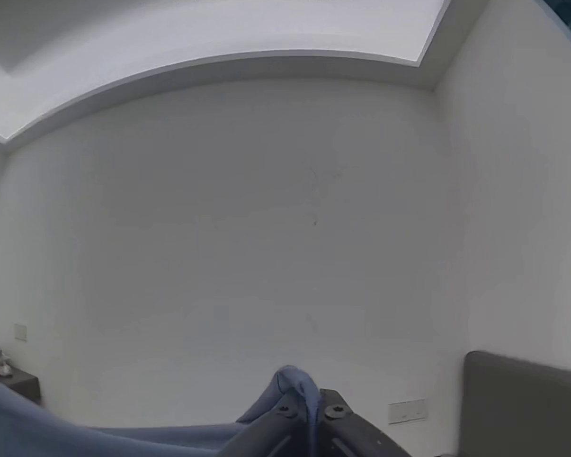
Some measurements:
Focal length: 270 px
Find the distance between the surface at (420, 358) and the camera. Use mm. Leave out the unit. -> 877
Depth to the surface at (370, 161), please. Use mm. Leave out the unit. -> 1134
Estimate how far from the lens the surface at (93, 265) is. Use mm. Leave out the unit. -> 1107
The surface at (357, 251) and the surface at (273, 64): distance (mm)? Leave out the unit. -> 1025
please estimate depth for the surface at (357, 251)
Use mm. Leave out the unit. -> 1024
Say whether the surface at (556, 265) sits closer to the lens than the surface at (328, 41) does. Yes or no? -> yes
